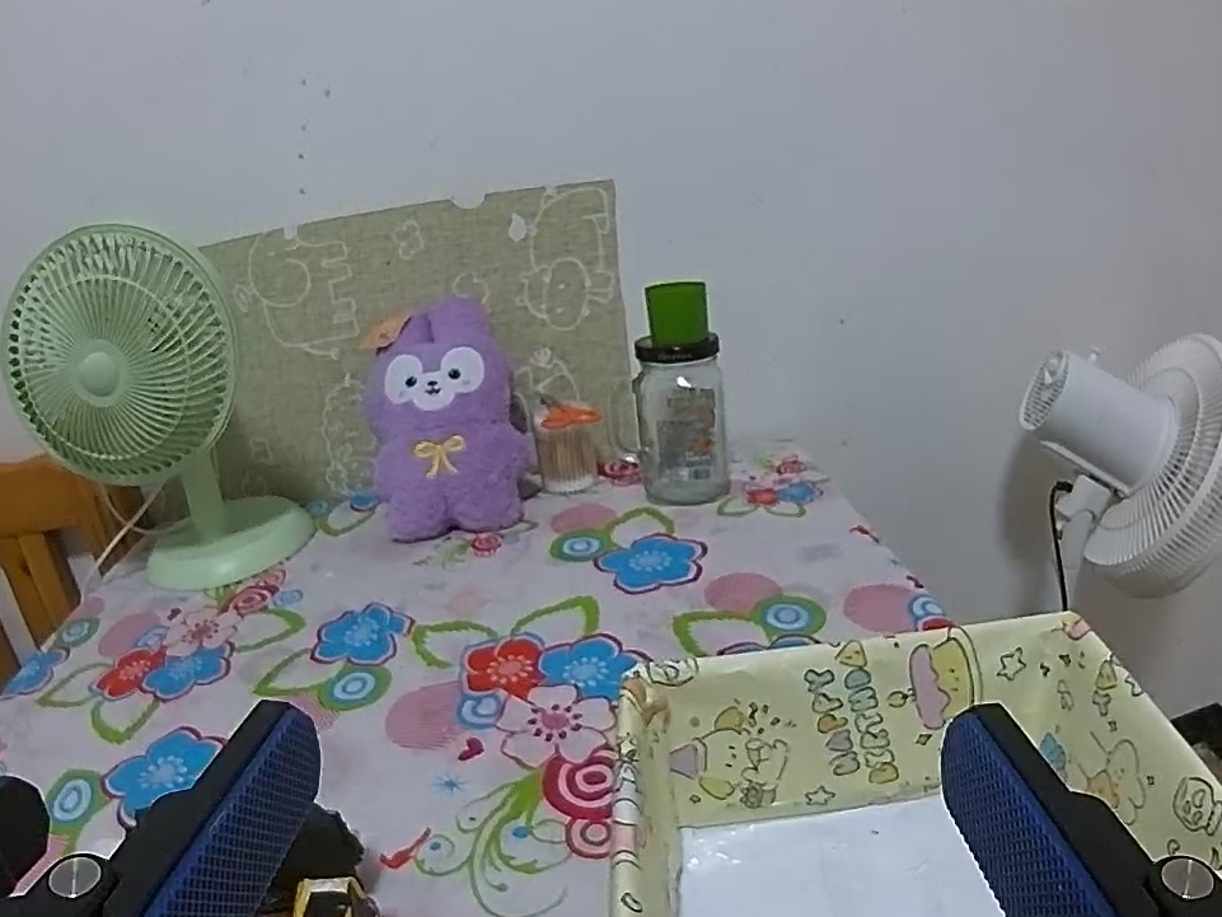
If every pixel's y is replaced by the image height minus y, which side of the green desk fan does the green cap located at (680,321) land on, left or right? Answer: right
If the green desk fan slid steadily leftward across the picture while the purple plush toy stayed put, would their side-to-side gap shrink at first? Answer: no
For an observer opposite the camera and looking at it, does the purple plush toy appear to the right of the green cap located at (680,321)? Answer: yes
